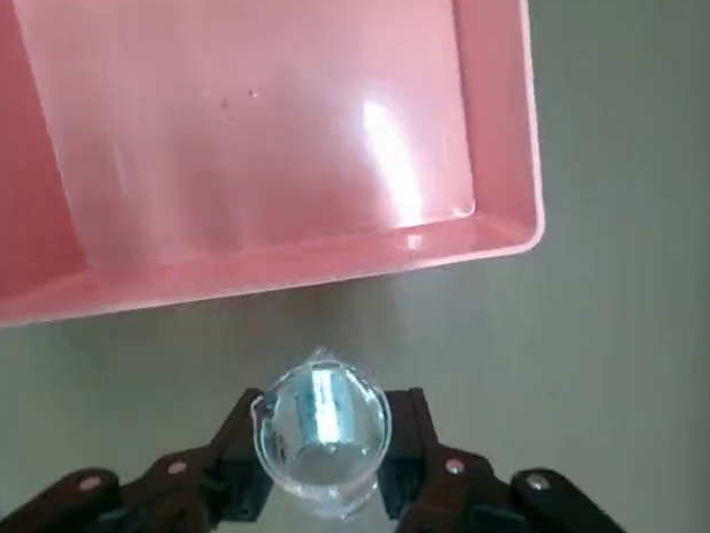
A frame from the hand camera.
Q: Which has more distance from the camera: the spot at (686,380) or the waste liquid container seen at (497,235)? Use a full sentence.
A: Ranking the waste liquid container seen at (497,235) and the spot at (686,380) by depth, the farther comes out as the spot at (686,380).
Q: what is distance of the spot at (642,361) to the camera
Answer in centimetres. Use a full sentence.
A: In camera coordinates, the spot at (642,361) has a depth of 35.6 cm.
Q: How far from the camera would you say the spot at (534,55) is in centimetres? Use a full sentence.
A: The range from the camera to the spot at (534,55) is 31.2 cm.
